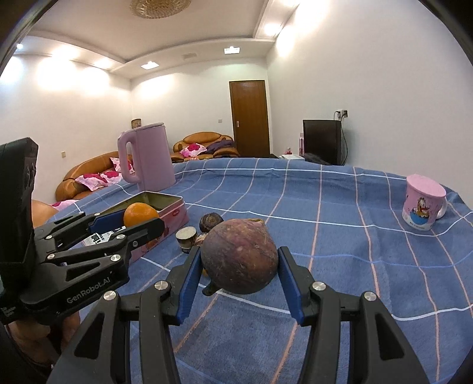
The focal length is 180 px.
The real width of the large purple-brown fruit at (240, 259) is roughly 4 cm.
Of the large purple-brown fruit at (240, 259) and the tin at (174, 211), the one in front from the camera's view is the large purple-brown fruit.
Measured point to point, the tin at (174, 211) and the large purple-brown fruit at (240, 259) are 24 cm apart.
